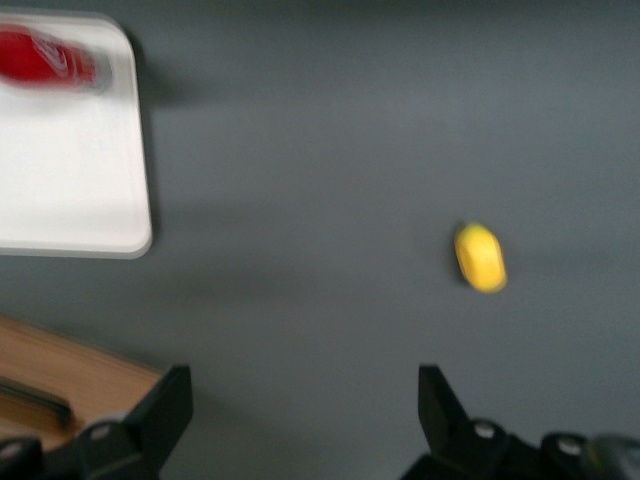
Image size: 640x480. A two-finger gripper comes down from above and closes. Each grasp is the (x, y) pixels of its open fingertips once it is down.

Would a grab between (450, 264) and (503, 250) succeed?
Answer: Yes

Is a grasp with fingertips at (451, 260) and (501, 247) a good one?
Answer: Yes

